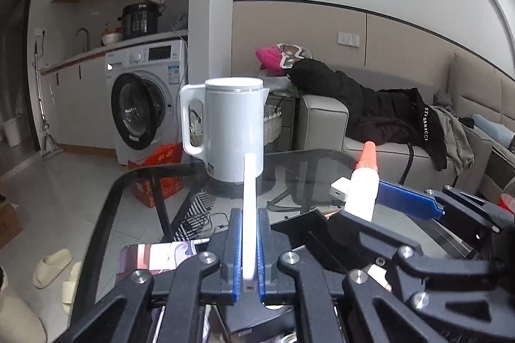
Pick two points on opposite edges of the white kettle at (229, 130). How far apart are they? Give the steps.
Real size ≈ 18.4 cm
Opposite edges: (182, 130), (263, 130)
Size in pixels = 263 - 182 = 81 px
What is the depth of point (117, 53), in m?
1.093
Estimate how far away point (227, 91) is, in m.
0.425
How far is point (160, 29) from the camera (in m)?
1.446
